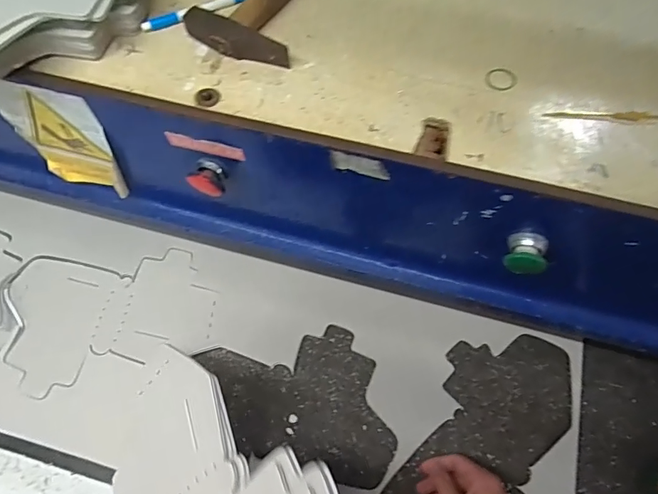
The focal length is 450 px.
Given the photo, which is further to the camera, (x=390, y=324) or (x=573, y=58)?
(x=390, y=324)

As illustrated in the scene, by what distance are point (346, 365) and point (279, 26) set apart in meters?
0.41

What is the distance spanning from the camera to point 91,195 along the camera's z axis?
598 millimetres

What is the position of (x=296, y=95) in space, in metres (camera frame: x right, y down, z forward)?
(-0.030, -0.143, 0.427)

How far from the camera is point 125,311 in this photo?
642 millimetres

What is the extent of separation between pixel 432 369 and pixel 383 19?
420mm

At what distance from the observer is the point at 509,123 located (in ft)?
1.32

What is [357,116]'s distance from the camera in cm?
41.4

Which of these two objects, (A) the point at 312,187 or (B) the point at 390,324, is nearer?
(A) the point at 312,187

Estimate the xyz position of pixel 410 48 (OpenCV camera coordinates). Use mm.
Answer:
(82, -201, 451)

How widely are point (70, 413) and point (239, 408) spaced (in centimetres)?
21.6

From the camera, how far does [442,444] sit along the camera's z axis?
0.56 meters

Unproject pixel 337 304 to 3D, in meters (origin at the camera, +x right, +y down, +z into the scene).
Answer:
(0.013, 0.082, 0.641)

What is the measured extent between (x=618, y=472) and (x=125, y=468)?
22.32 inches

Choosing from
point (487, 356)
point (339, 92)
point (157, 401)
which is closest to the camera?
point (339, 92)

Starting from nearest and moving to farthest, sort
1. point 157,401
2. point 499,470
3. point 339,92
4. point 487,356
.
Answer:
point 339,92 < point 157,401 < point 499,470 < point 487,356

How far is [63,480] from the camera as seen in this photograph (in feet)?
1.91

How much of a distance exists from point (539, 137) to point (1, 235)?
2.460 feet

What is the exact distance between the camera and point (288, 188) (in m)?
0.49

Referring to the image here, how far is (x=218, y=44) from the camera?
0.44 m

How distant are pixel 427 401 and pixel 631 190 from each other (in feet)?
1.11

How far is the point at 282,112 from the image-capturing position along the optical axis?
1.373ft

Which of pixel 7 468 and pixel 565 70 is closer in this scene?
pixel 565 70
